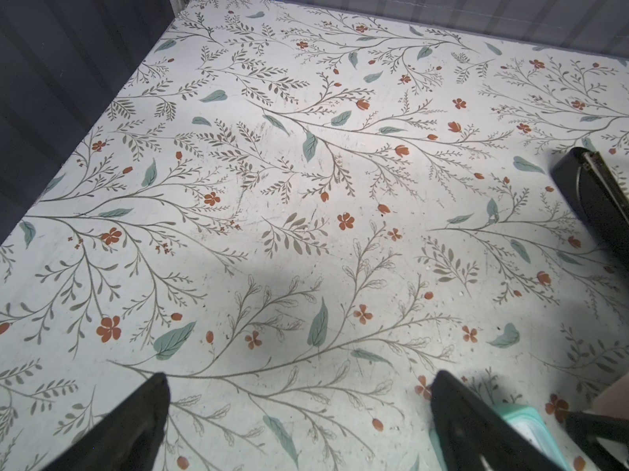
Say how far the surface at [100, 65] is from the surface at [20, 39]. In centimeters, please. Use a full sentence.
Measured point to point, the surface at [100, 65] and the surface at [20, 39] are 8.8 cm apart.
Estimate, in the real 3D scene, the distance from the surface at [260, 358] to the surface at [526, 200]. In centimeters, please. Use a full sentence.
A string stretched from the surface at [260, 358] to the surface at [526, 200] would measure 28.7 cm.
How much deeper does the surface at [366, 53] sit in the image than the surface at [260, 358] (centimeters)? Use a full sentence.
With the surface at [260, 358] set to zero depth, the surface at [366, 53] sits at 16.4 cm.
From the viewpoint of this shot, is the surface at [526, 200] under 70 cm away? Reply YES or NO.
YES.
